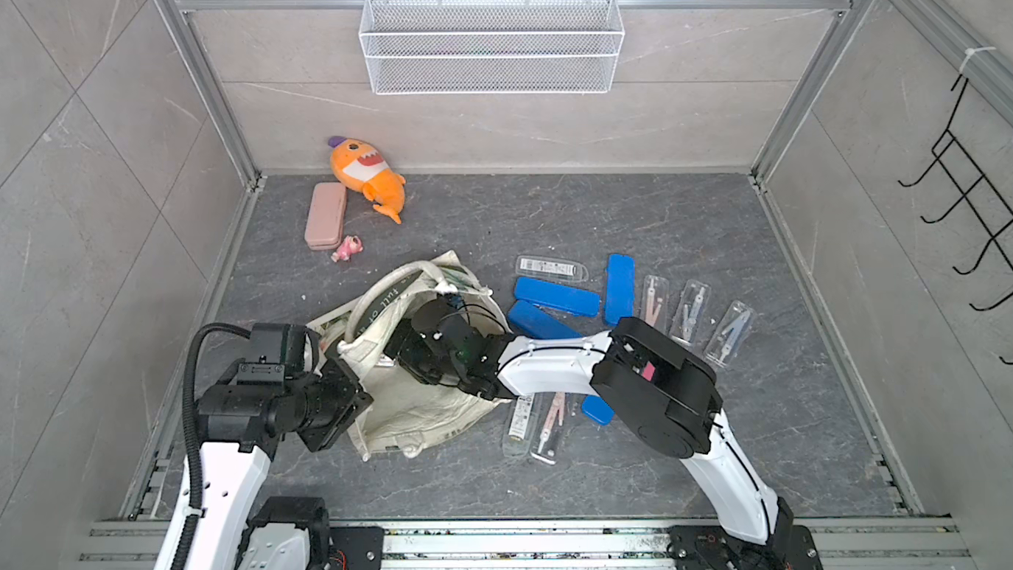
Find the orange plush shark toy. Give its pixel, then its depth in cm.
(359, 167), 112.8 cm
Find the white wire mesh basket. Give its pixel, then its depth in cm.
(485, 50), 90.1 cm
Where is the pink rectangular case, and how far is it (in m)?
(326, 214), 1.126 m
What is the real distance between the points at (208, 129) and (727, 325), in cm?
108.1
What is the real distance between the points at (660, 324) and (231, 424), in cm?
73.5
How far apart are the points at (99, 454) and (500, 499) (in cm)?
59.1
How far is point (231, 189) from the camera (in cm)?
120.6
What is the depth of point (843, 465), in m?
0.834
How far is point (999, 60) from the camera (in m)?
0.697
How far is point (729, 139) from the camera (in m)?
1.200
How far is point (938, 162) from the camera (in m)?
0.798
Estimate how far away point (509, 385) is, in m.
0.689
